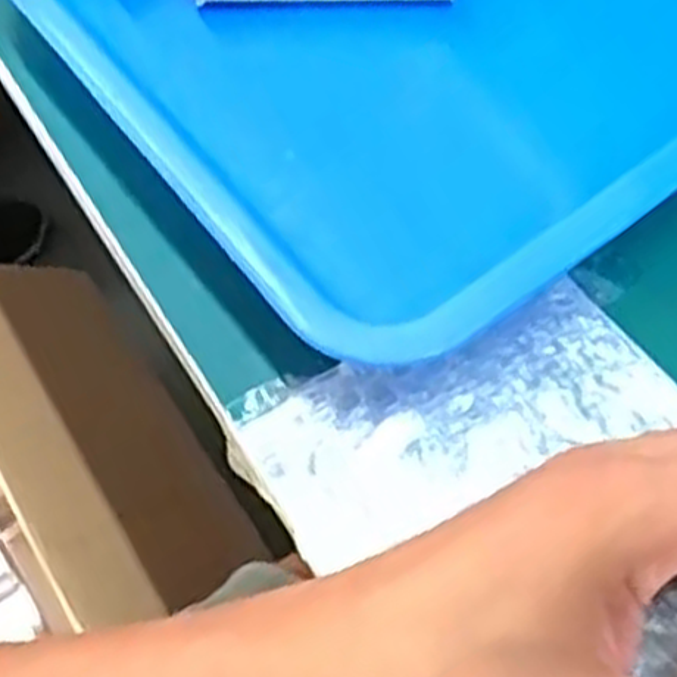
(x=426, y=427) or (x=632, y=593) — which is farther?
(x=426, y=427)

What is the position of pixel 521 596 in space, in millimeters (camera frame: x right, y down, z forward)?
(40, 56, 245)

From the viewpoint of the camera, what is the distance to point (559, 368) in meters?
0.341

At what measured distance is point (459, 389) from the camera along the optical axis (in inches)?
13.41

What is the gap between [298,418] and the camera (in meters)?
0.337

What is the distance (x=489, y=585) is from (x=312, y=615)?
4.6 centimetres

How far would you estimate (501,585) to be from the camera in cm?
24.7

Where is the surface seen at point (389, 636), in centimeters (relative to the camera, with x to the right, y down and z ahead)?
(1.1, 6.6, 25.3)

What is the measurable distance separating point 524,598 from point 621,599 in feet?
0.070

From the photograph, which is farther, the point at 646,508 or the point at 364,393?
the point at 364,393

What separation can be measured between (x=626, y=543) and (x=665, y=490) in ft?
0.048

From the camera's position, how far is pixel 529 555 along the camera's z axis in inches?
9.77

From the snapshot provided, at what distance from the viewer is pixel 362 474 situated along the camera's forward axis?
0.331m

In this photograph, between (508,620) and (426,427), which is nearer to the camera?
(508,620)

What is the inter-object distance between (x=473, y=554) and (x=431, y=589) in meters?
0.012

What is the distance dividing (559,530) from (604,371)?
10.3 cm

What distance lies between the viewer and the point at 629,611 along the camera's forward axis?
24.7 cm

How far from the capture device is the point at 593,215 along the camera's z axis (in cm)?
33.0

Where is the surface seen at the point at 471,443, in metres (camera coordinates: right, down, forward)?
(0.040, 0.031, 0.333)

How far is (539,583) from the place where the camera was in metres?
0.246

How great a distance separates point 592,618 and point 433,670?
0.119 ft
